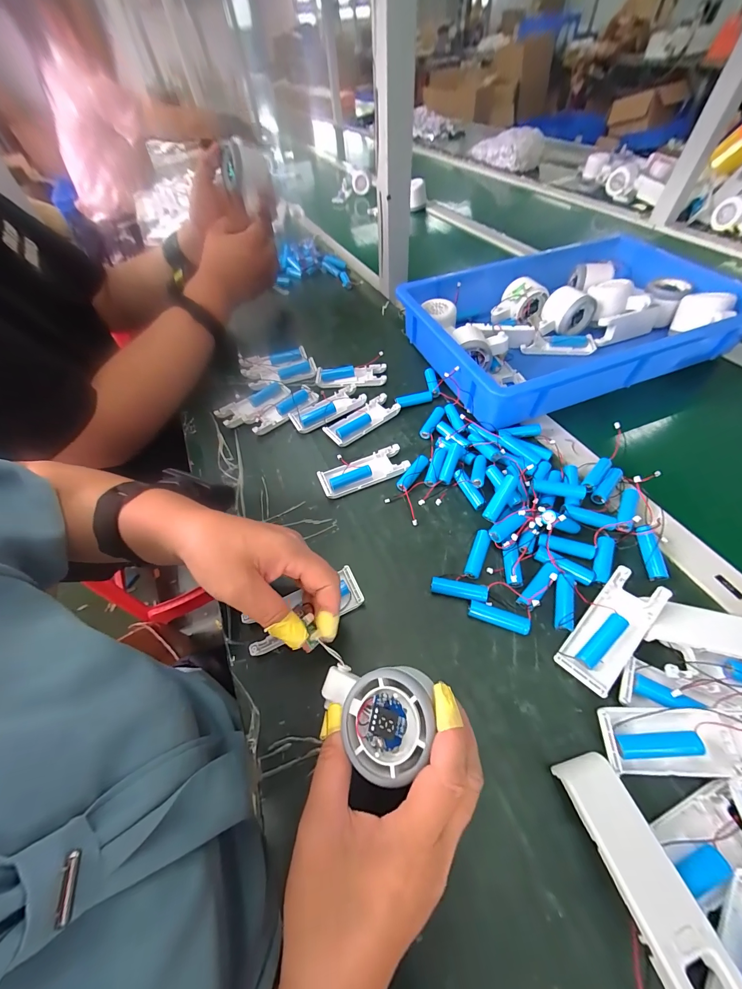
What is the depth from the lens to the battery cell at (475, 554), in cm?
32.6
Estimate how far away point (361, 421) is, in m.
0.440
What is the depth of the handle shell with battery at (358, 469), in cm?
39.4
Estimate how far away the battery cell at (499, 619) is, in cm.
29.3
